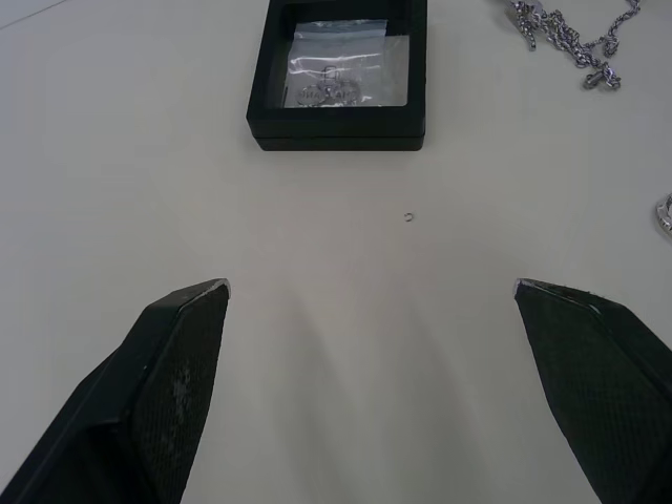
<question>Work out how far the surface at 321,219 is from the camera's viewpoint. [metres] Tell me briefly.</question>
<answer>The surface at 321,219 sits 0.16 m from the camera.</answer>
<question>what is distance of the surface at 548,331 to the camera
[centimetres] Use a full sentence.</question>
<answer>The camera sees the surface at 548,331 at a depth of 9 cm.</answer>
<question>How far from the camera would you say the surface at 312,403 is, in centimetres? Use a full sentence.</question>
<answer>The z-distance from the camera to the surface at 312,403 is 14 cm.</answer>
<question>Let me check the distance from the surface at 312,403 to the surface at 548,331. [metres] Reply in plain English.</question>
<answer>Straight-line distance, the surface at 312,403 to the surface at 548,331: 0.08 m.</answer>
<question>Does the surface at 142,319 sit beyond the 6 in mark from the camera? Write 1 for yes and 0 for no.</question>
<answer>0</answer>
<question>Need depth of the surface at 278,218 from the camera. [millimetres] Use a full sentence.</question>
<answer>Seen from the camera, the surface at 278,218 lies at a depth of 163 mm.</answer>
